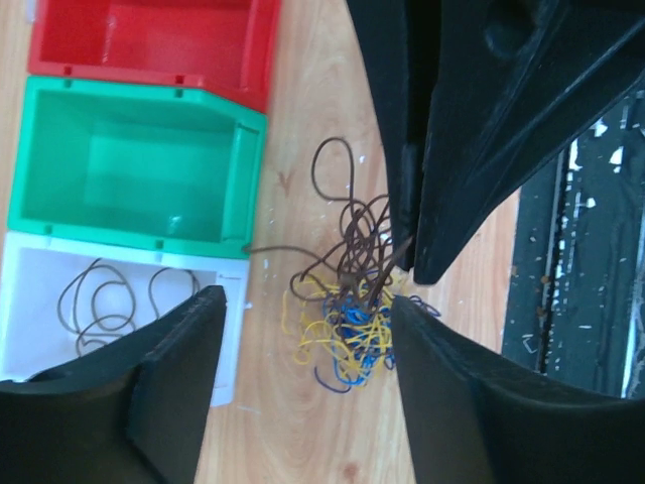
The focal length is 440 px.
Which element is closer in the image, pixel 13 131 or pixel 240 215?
pixel 240 215

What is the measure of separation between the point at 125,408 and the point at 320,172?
33.4cm

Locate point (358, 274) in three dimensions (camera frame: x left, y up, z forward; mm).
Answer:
(-31, -28, 379)

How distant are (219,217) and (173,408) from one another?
12.18 inches

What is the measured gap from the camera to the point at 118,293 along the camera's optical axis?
1.290ft

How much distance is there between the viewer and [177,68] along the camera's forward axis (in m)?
0.40

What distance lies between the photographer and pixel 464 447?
0.07m

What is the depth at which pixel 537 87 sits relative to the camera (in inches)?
3.82

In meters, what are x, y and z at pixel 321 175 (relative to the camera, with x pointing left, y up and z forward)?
(0.001, 0.059, 0.388)

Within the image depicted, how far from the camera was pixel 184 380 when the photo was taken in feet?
0.33

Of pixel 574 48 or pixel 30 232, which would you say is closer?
pixel 574 48

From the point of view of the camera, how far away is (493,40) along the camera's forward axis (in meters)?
0.07

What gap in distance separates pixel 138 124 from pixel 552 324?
0.41 meters

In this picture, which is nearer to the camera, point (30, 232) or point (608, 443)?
point (608, 443)

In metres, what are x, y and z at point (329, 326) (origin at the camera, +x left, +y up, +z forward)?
(-0.005, -0.074, 0.385)

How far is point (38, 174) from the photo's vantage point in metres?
0.34

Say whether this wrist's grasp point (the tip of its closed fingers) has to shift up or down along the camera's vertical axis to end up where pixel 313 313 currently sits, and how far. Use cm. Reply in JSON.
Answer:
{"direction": "down", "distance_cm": 4.3}

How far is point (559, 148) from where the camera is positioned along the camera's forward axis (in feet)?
0.38

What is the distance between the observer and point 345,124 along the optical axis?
1.273ft

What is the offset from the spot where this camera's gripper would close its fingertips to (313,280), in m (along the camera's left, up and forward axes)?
(0.002, -0.014, 0.238)

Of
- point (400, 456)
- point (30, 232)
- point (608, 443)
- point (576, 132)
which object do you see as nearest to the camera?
point (608, 443)

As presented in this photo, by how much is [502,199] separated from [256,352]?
308 millimetres

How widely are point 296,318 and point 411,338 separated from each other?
11.08 inches

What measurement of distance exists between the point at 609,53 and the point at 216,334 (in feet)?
0.40

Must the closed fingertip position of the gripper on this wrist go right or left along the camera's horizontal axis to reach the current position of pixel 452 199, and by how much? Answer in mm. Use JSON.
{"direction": "right", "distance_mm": 35}

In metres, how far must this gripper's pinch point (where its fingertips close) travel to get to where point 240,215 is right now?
0.22

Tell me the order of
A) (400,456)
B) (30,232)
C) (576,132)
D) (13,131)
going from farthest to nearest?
(13,131), (400,456), (30,232), (576,132)
